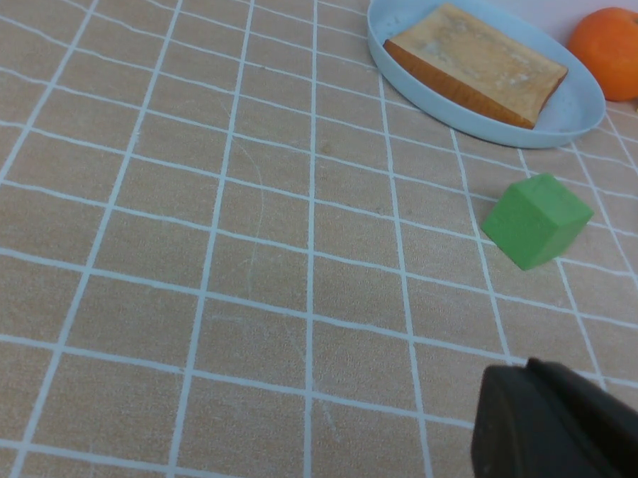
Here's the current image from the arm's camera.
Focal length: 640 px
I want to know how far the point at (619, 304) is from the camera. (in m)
0.373m
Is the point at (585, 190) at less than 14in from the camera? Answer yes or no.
no
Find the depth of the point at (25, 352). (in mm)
230mm
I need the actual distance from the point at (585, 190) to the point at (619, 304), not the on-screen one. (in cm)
9.9cm
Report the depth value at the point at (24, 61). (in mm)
359mm
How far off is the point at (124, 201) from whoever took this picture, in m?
0.304m
